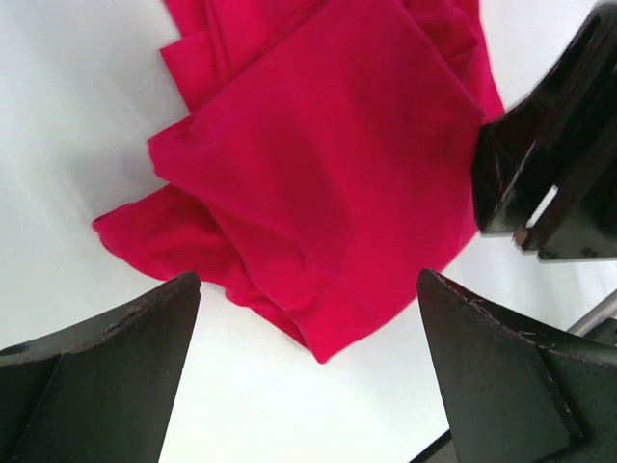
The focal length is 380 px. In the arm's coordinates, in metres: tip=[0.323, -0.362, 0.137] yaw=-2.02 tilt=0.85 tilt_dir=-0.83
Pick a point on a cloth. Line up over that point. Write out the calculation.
Cloth: pixel (318, 161)
Where the gripper would land: (256, 252)
Error right in the picture ≈ 0.034 m
Error up in the picture ≈ 0.051 m
Picture right, in the arm's axes = (cos(yaw), sin(yaw)) = (cos(-2.02), sin(-2.02)) = (-0.434, -0.901)
Picture up, in the arm's axes = (-sin(yaw), cos(yaw)) = (0.901, -0.434)
Move = error right × picture right + error up × picture up = 0.034 × (-0.434, -0.901) + 0.051 × (0.901, -0.434) = (0.031, -0.053) m
Goal = tip + move = (0.323, -0.362) + (0.031, -0.053) = (0.354, -0.415) m
Distance to move = √(0.031² + (-0.053)²) = 0.061 m
Lined up to begin with (within 0.02 m)? 0.061 ≥ 0.02, so no
